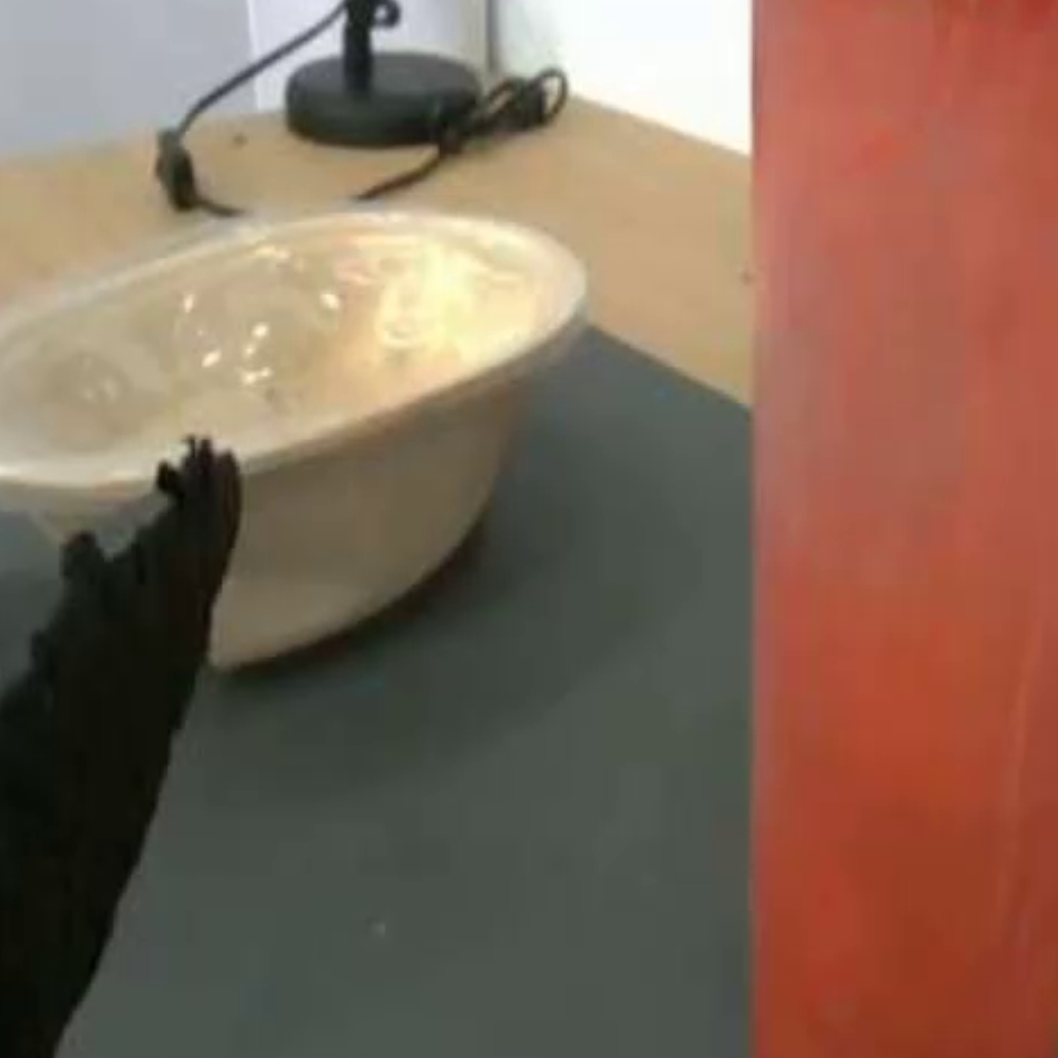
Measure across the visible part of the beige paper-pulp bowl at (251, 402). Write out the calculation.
Actual span ~ 13.6 cm
Endpoints: (195, 243), (332, 631)
Apparent span = sqrt((332 - 195)**2 + (631 - 243)**2) = 411 px
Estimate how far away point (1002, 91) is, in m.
0.124
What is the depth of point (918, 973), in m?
0.175
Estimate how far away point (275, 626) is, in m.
0.312
